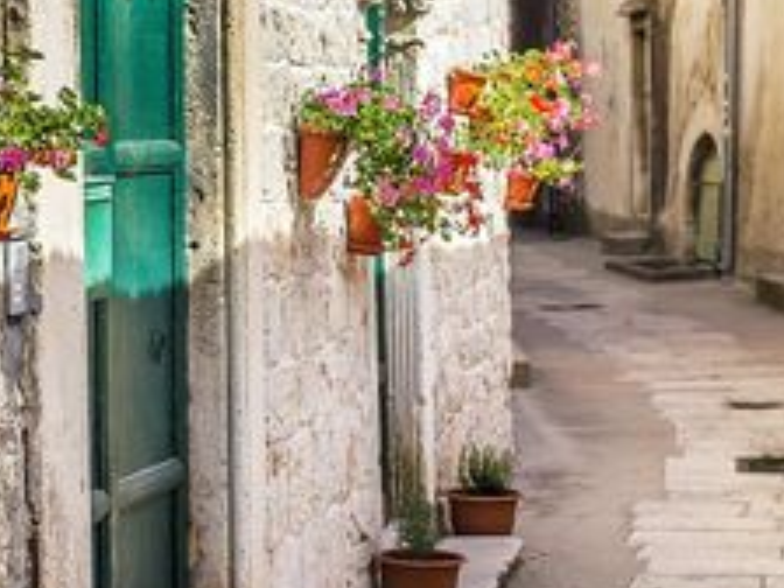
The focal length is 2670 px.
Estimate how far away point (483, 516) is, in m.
11.055
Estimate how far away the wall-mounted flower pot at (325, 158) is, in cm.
865.6
